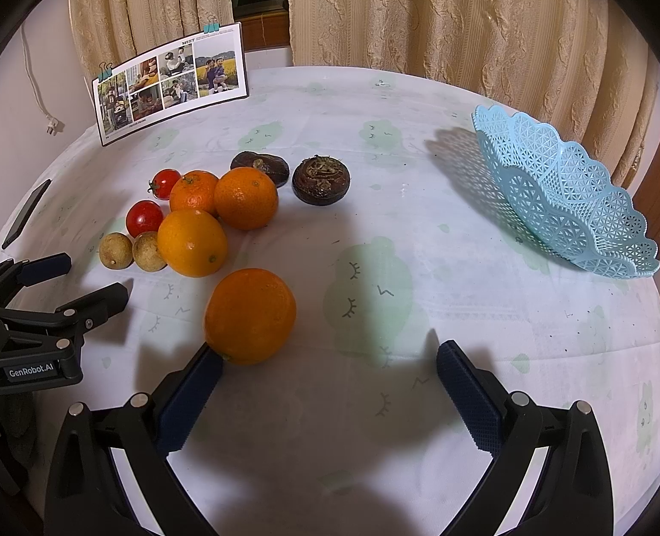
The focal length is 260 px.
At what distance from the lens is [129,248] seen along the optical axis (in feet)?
0.453

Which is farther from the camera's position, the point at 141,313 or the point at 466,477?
the point at 141,313

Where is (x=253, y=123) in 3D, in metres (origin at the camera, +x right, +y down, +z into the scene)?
(-0.089, -0.168, 0.264)

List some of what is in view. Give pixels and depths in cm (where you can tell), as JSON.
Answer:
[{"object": "blue basket", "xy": [561, 188]}, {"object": "lone orange", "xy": [250, 316], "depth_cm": 9.6}]

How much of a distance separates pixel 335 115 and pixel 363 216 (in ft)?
0.583

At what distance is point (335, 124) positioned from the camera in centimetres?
25.4

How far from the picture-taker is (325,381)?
0.105m

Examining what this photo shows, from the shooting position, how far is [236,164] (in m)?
0.163

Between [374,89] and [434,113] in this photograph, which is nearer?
[434,113]

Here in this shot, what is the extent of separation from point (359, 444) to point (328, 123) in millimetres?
284

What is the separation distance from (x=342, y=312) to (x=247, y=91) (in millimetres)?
396

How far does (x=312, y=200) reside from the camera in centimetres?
16.5

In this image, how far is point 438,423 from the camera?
91 mm

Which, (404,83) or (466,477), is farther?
(404,83)

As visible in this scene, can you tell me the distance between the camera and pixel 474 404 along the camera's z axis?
0.230 ft

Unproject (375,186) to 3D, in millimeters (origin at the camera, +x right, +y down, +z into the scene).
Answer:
(33, -59, 183)

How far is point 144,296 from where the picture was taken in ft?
0.425

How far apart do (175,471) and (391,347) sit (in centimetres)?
11.8
